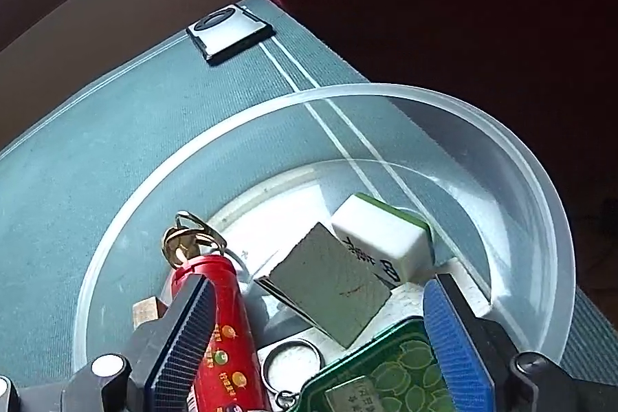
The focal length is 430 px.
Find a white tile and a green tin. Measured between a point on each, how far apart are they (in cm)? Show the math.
White tile: pixel (380, 241), depth ≈ 16.1 cm
Green tin: pixel (375, 401), depth ≈ 11.9 cm
Offset in the image plane ≈ 4.5 cm
Depth offset = 16.1 - 11.9 = 4.2 cm
Distance = sqrt(offset in the image plane^2 + depth offset^2) = sqrt(4.5^2 + 4.2^2) = 6.2 cm
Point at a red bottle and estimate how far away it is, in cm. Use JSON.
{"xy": [227, 373], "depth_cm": 14.2}
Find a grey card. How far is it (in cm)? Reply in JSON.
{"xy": [327, 282], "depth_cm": 15.4}
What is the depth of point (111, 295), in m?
0.197
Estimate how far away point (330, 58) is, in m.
0.346
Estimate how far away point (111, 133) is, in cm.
38.8
